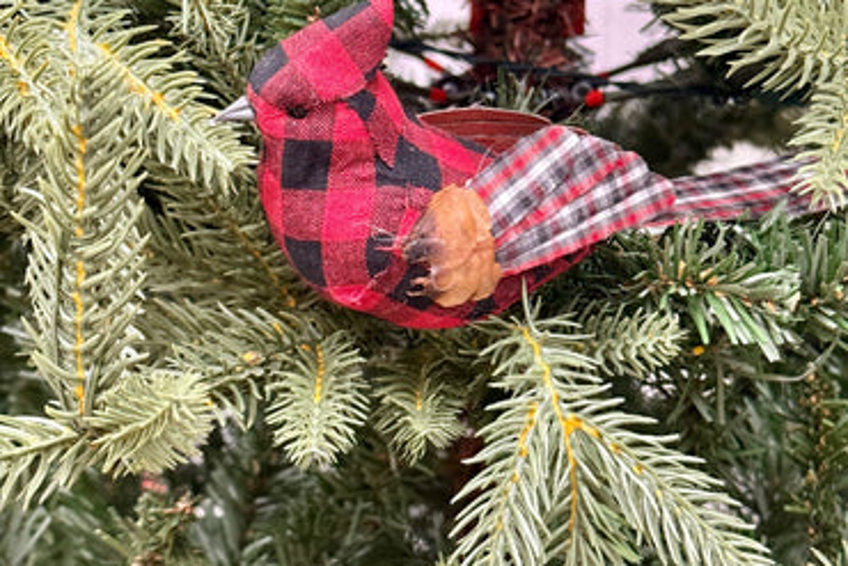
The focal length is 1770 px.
Say whether the cardinal ornament is located less than 70 cm from the camera that shot this. Write 1 for yes and 0 for no.
1

how far away is the green pine branch at column 576, row 523 from the camera in this shot
(Unit: centimeters) Just the number.
46

Estimate how far the cardinal ornament at column 448, row 184 lies from the green pine branch at column 576, row 523 in the physical scene. (Unit: centimeters) Just the number.
10

How far off is pixel column 182, row 344 from whoever took this picture? (Unit: centimeters) Just the number.
48

How far into the scene is pixel column 450, row 250, counting from the camera? (Unit: centimeters) Just the number.
47

Depth reading at pixel column 271, row 106? (Unit: centimeters) Just the number.
46

